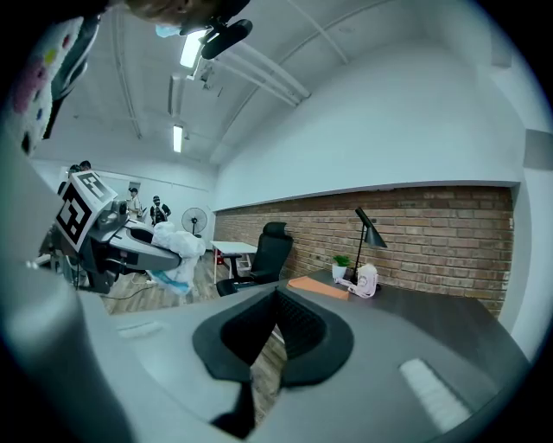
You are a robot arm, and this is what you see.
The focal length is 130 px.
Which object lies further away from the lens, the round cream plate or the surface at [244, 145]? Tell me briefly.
This photo doesn't show any round cream plate.
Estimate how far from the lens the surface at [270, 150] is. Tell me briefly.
It's 1.84 meters away.
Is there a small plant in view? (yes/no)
Yes
